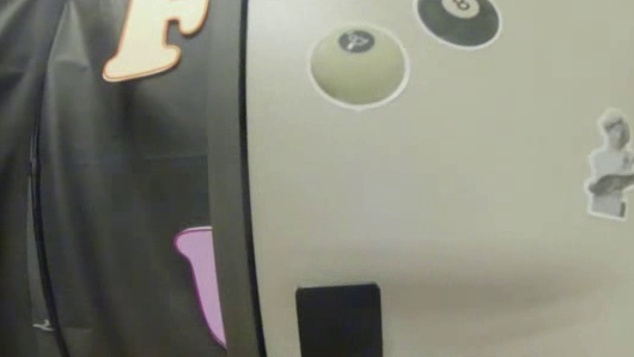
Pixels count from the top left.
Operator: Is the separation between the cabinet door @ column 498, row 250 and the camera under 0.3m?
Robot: Yep.
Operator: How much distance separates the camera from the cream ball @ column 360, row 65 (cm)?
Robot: The depth is 19.0cm.
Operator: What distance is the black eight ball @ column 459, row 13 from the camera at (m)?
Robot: The camera is 0.192m from the black eight ball @ column 459, row 13.
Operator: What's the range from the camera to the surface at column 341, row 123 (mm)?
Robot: Its depth is about 186mm.
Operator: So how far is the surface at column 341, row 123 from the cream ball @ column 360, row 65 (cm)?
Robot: Somewhere around 3.7cm.
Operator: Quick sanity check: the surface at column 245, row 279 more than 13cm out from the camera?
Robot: Yep.
